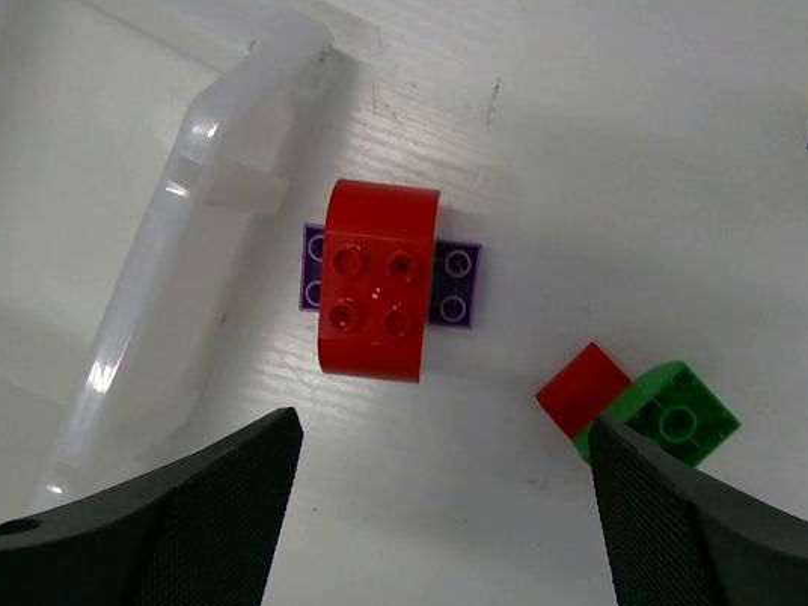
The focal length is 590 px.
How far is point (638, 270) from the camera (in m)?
0.229
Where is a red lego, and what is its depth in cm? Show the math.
Location: (379, 238)
Endpoints: (365, 375), (385, 186)
Apparent size = sqrt((385 - 365)**2 + (375 - 186)**2) = 190 px
True size ~ 5.8 cm
Distance from the camera = focal length * true size / apparent size = 590 * 5.8 / 190 = 18.0 cm
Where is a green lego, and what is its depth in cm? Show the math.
Location: (670, 407)
Endpoints: (636, 379), (707, 456)
Apparent size = sqrt((707 - 636)**2 + (456 - 379)**2) = 105 px
True size ~ 3.5 cm
Distance from the camera = focal length * true size / apparent size = 590 * 3.5 / 105 = 19.7 cm
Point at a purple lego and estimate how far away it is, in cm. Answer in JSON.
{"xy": [456, 258], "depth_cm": 21.1}
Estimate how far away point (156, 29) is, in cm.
20.1
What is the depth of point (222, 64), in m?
0.202
